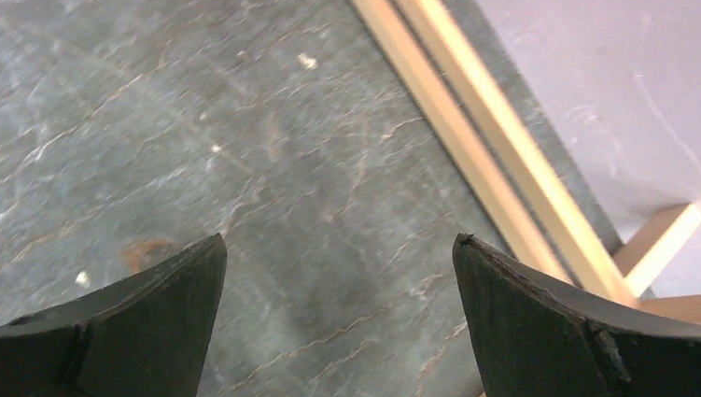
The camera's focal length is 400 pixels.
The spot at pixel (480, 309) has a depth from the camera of 12.3cm.
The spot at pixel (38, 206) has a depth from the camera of 14.6cm.
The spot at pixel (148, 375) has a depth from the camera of 9.0cm.
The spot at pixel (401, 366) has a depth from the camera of 18.1cm.
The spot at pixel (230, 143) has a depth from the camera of 18.3cm.
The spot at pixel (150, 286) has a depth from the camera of 9.3cm.
